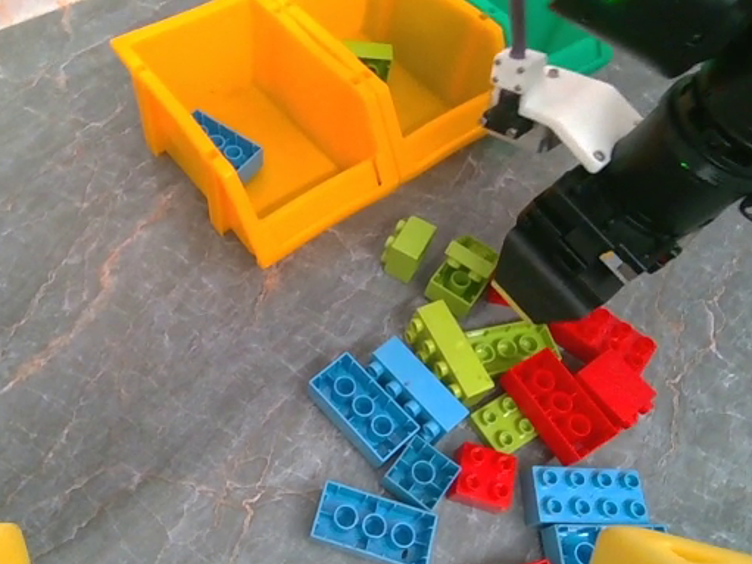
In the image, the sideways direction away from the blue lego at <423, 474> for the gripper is left.
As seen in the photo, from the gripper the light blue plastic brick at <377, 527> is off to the right.
